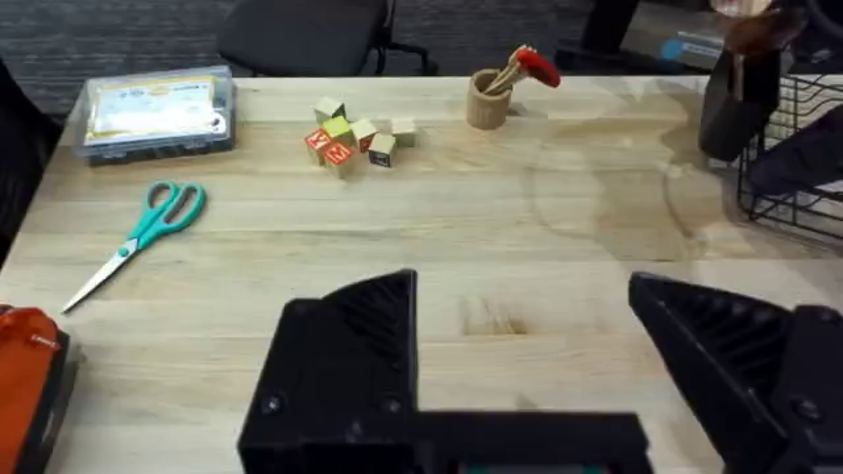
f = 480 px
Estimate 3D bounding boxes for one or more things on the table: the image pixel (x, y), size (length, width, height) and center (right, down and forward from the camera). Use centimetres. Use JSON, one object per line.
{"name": "small wooden cup", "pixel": [485, 112], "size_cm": [5.8, 4.8, 5.8], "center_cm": [8.7, -18.5, 66.9]}

